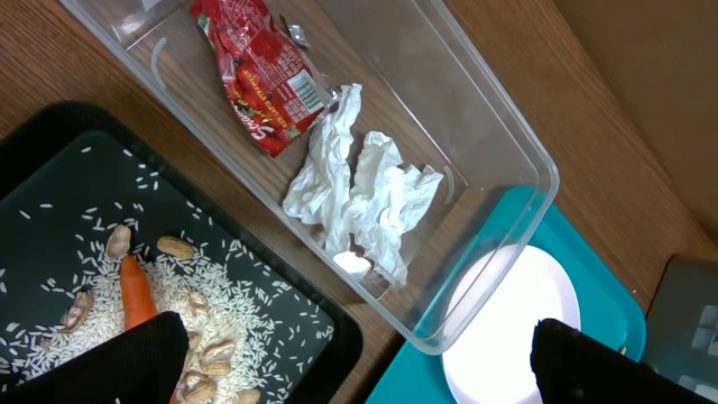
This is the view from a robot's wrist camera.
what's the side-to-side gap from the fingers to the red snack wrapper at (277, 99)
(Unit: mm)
left 63

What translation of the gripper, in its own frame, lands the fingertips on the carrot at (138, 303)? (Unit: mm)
left 149, down 96, forward 118

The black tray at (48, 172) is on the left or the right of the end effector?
left

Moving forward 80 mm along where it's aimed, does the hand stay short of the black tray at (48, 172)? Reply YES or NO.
YES

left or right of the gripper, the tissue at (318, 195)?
left

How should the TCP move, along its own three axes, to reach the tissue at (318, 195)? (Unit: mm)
left 34, down 53, forward 198

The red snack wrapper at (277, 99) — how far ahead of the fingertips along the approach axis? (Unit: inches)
8.4

